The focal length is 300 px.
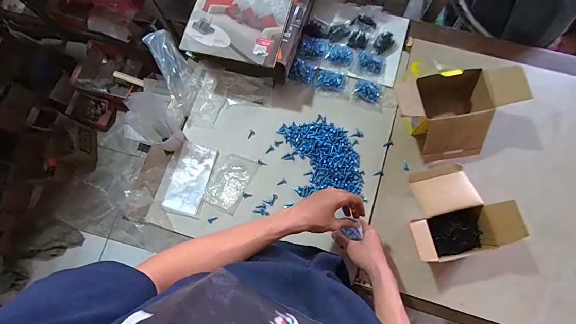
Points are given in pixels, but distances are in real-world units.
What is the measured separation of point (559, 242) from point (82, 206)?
1766 mm

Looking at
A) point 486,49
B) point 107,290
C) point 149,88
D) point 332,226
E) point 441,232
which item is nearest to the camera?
point 107,290

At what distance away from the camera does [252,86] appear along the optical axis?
0.709 metres

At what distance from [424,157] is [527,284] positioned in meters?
0.330

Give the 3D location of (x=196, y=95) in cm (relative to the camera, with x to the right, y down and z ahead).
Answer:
(-21.8, -15.9, 71.3)

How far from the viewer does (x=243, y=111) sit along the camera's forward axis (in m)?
0.717

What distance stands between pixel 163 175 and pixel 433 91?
66.7 centimetres

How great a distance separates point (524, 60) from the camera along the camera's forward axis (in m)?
0.794

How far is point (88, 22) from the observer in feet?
4.503

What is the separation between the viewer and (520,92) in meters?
0.595

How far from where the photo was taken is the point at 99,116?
1.523m

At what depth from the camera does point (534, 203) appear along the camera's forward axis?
638mm

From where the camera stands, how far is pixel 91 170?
147.8 cm

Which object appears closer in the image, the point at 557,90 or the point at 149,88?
the point at 557,90

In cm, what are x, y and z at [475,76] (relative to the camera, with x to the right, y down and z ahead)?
(40.6, -18.6, 64.8)

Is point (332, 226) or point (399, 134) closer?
point (332, 226)

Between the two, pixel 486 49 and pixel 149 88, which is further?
pixel 149 88

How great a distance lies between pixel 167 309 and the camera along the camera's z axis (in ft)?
0.768

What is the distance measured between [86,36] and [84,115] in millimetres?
382

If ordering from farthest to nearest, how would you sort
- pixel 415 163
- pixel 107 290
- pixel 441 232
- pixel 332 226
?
pixel 415 163
pixel 441 232
pixel 332 226
pixel 107 290

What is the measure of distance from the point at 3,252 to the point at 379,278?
165.4 centimetres

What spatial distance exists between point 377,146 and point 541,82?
43.8 cm

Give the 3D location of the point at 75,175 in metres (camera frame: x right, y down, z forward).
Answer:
(-1.034, 0.067, 1.458)
